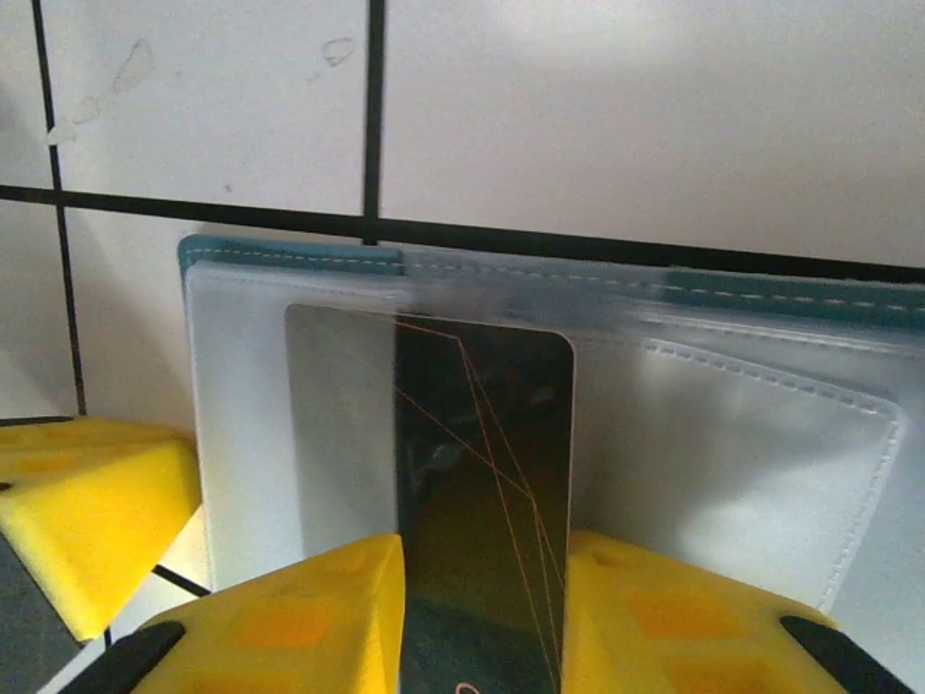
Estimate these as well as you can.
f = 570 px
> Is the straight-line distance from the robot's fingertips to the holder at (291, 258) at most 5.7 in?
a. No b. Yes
b.
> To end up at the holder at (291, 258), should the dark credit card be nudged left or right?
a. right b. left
b.
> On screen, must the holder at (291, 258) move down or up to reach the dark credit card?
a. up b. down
b.
